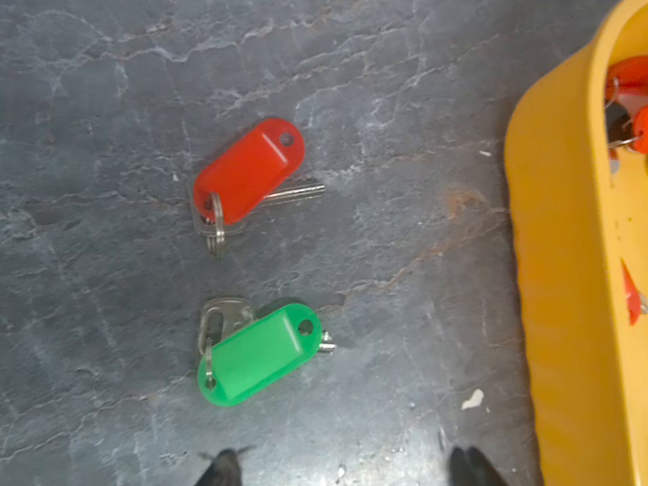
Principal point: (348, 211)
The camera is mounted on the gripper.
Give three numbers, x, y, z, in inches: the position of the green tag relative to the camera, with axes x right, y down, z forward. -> (-1.1, 1.8, 6.6)
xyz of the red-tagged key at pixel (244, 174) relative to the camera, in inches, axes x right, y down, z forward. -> (-1.6, -0.6, 6.6)
